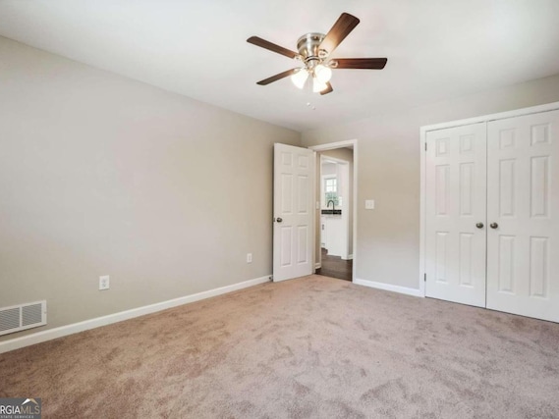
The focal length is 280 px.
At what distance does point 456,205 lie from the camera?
3022 mm

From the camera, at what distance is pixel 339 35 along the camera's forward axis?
1.62 metres

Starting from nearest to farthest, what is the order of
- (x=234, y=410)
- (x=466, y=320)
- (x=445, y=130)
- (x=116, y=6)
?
(x=234, y=410) < (x=116, y=6) < (x=466, y=320) < (x=445, y=130)

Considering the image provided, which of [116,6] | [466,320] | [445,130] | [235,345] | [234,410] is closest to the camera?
[234,410]

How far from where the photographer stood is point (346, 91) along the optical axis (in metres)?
2.93

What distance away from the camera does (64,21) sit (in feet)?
6.34

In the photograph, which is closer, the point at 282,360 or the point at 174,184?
the point at 282,360

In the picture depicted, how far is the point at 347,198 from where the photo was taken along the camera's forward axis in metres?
5.71

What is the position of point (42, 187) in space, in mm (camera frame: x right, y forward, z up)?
(-1869, 2288, 171)

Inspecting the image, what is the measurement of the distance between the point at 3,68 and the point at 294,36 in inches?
84.6

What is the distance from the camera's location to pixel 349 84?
2753 millimetres

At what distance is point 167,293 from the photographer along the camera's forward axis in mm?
3010

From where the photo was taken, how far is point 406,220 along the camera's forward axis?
11.1ft

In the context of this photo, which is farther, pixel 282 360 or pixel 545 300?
pixel 545 300

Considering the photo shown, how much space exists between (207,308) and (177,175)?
1.47m

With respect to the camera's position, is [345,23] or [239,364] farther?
[239,364]

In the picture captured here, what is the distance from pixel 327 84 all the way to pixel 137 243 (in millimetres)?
2302

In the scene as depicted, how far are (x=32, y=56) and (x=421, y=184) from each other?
12.7 feet

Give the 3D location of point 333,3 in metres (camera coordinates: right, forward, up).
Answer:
(0.33, 1.66, 1.25)

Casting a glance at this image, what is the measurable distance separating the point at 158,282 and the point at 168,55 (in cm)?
215

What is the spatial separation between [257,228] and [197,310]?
1.40 meters

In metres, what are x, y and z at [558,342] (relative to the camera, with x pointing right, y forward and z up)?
(2.22, 2.09, -1.06)

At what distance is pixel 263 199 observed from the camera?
4.01 m
